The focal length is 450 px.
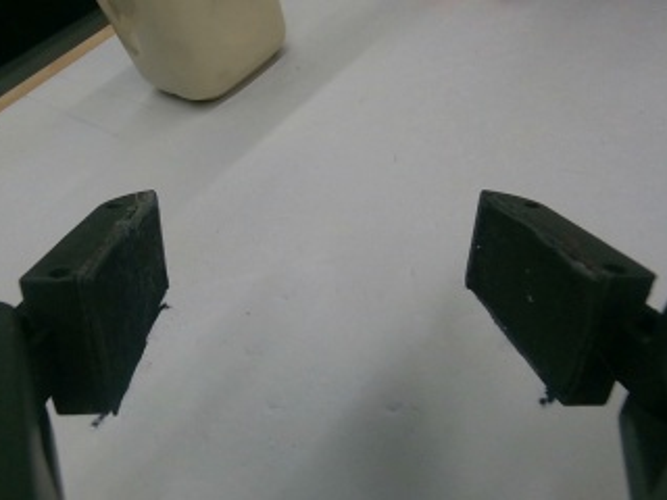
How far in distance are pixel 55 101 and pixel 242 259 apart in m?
0.26

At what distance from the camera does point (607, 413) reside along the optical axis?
4.75 inches

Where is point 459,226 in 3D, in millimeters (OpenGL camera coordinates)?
(45, 9, -169)

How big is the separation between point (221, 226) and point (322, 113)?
0.272 feet

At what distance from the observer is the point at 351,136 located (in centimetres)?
21.7

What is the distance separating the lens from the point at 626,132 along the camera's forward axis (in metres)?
0.18

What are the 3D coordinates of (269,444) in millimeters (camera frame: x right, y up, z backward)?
(-19, -58, -132)

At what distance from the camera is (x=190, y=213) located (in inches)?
8.14

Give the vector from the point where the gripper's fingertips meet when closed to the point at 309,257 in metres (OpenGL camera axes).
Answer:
(-0.005, -0.007, -0.067)

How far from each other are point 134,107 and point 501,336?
10.36 inches

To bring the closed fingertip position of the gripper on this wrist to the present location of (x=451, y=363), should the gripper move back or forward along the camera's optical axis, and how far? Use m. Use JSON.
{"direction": "forward", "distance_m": 0.029}

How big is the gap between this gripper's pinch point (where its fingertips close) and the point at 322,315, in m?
0.06

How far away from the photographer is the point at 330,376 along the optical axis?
0.466 feet

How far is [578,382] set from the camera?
81 mm

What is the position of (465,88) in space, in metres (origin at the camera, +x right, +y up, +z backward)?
(0.062, 0.077, -0.220)

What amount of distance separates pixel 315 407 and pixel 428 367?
1.41 inches

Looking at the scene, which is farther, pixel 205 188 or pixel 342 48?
pixel 342 48

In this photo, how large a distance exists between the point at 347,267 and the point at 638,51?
0.17 m

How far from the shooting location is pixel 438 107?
216mm

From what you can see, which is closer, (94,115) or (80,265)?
(80,265)

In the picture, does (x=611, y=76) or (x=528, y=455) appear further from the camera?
(x=611, y=76)

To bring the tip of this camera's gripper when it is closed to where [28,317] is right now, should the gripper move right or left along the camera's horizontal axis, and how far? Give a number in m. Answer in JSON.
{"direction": "left", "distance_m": 0.047}

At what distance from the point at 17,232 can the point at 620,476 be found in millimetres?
271

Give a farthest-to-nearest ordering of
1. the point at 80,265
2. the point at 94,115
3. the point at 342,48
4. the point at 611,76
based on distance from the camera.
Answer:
1. the point at 94,115
2. the point at 342,48
3. the point at 611,76
4. the point at 80,265

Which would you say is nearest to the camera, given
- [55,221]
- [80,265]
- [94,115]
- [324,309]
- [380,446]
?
[80,265]

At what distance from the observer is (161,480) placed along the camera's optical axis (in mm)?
132

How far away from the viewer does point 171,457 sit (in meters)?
0.14
